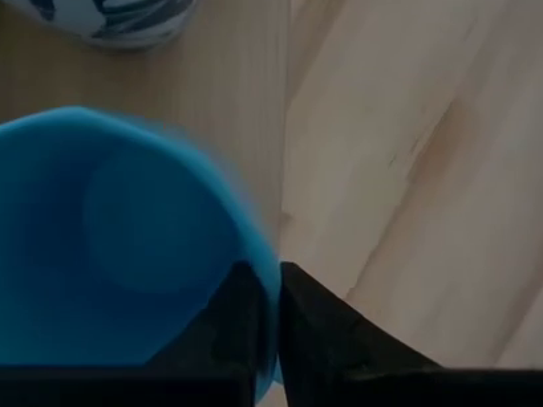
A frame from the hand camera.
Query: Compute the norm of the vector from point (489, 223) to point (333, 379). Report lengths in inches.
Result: ~13.3 inches
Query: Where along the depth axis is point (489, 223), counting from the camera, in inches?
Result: 14.1 inches.
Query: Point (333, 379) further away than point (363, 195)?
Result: No.
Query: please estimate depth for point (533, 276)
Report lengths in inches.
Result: 14.4 inches, roughly.
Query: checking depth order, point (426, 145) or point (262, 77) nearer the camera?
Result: The closer one is point (262, 77).
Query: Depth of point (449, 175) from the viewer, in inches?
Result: About 13.8 inches from the camera.
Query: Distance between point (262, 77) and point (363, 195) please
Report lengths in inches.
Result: It comes to 7.2 inches.
